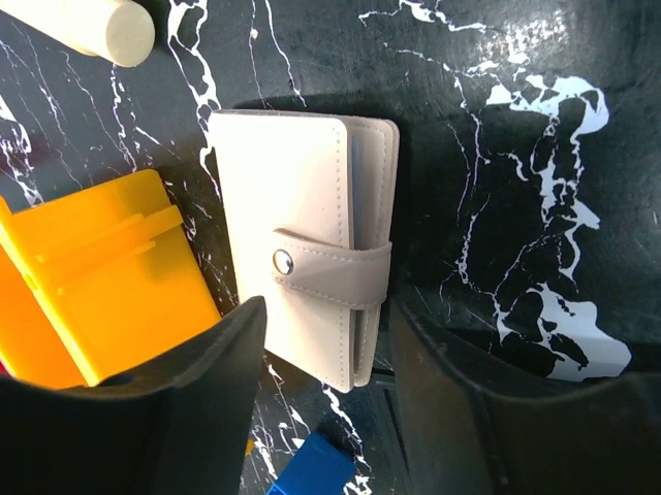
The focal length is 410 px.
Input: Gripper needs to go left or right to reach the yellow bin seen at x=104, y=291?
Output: Left
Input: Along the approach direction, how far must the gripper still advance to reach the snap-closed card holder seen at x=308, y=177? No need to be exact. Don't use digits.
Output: Twenty-three millimetres
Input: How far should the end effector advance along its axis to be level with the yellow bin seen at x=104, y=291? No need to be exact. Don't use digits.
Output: Twenty-two millimetres
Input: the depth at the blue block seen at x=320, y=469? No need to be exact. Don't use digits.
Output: Two hundred twenty-three millimetres
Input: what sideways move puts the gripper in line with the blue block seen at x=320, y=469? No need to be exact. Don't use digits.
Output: Four millimetres left
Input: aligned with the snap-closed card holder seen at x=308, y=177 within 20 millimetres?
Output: No
